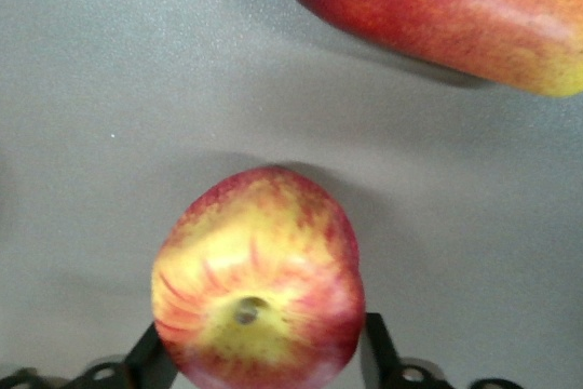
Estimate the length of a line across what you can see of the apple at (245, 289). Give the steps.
Real span ≈ 6.2 cm
Edges: (152, 301), (359, 275)
Span in the image = √((359 - 152)² + (301 - 275)²) = 209 px
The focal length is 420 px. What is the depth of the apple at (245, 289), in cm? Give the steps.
Distance = focal length × real span / span in the image = 420 × 6.2 / 209 = 12.5 cm
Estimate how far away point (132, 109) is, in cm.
17.0
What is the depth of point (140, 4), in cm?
15.8
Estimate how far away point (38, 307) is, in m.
0.203
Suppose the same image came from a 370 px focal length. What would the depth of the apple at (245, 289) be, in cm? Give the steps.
Distance = focal length × real span / span in the image = 370 × 6.2 / 209 = 11.0 cm
